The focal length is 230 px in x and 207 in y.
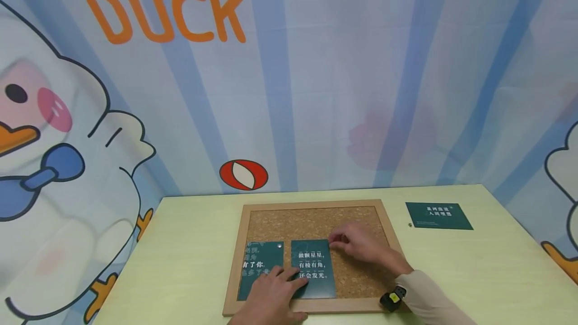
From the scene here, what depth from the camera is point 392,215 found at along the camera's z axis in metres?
0.634

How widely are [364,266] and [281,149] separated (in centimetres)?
36.3

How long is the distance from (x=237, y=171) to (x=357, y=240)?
1.254ft

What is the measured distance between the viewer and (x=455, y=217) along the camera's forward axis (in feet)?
2.059

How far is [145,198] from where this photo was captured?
651mm

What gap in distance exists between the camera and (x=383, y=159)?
65.6cm

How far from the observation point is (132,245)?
595 mm

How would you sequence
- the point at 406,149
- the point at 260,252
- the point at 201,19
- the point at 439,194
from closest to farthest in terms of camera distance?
1. the point at 201,19
2. the point at 260,252
3. the point at 406,149
4. the point at 439,194

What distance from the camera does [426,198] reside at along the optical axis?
2.246ft

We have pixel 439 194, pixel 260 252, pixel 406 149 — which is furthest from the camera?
pixel 439 194

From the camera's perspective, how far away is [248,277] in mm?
519

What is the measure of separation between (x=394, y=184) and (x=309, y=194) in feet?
0.869

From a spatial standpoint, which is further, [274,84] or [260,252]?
[260,252]

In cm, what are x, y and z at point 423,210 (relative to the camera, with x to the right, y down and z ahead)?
(37.3, 14.7, 65.2)

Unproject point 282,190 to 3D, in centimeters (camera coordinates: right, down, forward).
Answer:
(-2.3, 9.5, 73.4)

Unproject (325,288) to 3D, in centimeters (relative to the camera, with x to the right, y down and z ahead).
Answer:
(7.5, 29.4, 49.3)

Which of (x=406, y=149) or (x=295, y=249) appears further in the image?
(x=406, y=149)

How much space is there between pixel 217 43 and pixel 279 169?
14.60 inches

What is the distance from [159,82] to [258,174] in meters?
0.349

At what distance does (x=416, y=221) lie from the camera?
622 millimetres

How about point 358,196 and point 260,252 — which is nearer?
point 260,252

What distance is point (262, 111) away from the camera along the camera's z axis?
53.5 cm

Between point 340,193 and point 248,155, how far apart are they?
0.307 meters
